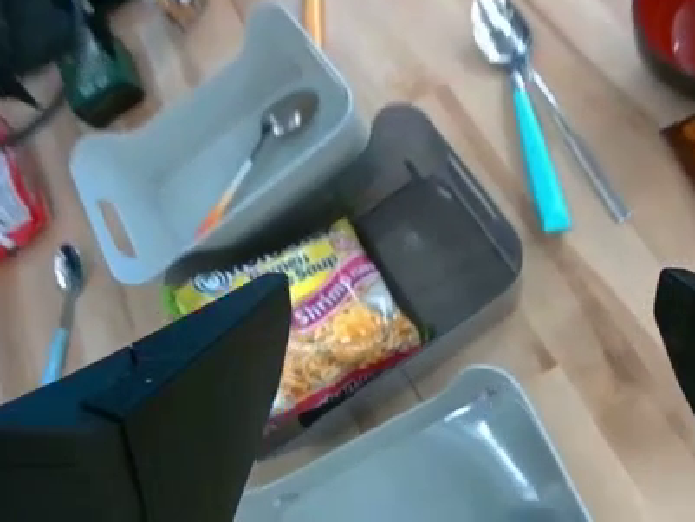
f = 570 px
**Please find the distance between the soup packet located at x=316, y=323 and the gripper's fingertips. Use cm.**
24.2 cm

